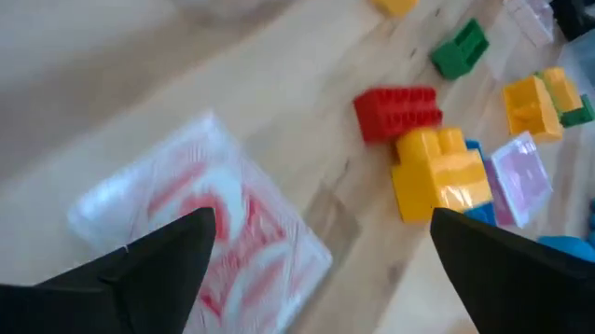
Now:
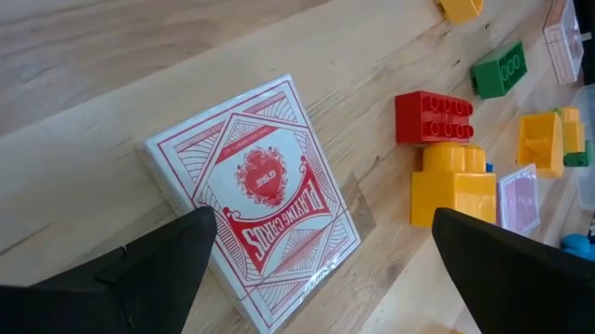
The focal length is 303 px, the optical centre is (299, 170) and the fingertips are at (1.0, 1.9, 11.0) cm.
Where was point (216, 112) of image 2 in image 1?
[139, 166]
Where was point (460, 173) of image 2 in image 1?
[437, 158]
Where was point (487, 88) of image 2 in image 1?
[451, 69]
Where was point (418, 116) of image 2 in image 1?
[377, 112]
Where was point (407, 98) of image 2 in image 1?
[363, 98]
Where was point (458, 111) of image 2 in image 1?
[419, 98]
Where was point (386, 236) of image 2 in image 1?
[378, 239]
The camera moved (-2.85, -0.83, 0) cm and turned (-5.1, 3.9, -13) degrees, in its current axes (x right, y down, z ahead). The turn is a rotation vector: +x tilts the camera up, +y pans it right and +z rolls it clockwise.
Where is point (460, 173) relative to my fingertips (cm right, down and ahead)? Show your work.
Match in image 1: (437, 158)
Lens distortion: small
Corrected for the turn = (437, 158) rotated by (5.1, -3.9, 13) degrees = (416, 160)
Shift in x = 416 - 460 = -44 px
Pixels from centre = 416 - 299 = 117 px
Depth = (focal length · move right - pixels from centre · move ahead) / shift = (303 · (-2.85) - 117 · 0) / (-44) = (-863.55 - 0) / (-44) = -863.55 / (-44) = 19.6 cm
Right of the camera = (x - centre x) · depth / focal length = (460 - 299) · 19.6 / 303 = 10.4 cm
Down from the camera = (y - centre y) · depth / focal length = (173 - 170) · 19.6 / 303 = 0.2 cm
From the fingertips = (right, down, depth) - fingertips = (10.4, 0.2, 19.6) - (1.0, 1.9, 11.0) = (9.4, -1.7, 8.6) cm
Between the fingers? no
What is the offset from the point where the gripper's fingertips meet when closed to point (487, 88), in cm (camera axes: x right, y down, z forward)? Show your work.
Match in image 1: (451, 69)
Lens distortion: small
Corrected for the turn = (451, 69) rotated by (5.1, -3.9, 13) degrees = (451, 77)
Shift in x = 451 - 487 = -36 px
Pixels from centre = 451 - 299 = 152 px
Depth = (focal length · move right - pixels from centre · move ahead) / shift = (303 · (-2.85) - 152 · 0) / (-36) = (-863.55 - 0) / (-36) = -863.55 / (-36) = 24.0 cm
Right of the camera ≈ 15.1 cm
Down from the camera ≈ -6.6 cm
From the fingertips = (right, down, depth) - fingertips = (15.1, -6.6, 24.0) - (1.0, 1.9, 11.0) = (14.1, -8.5, 13.0) cm
Between the fingers? no
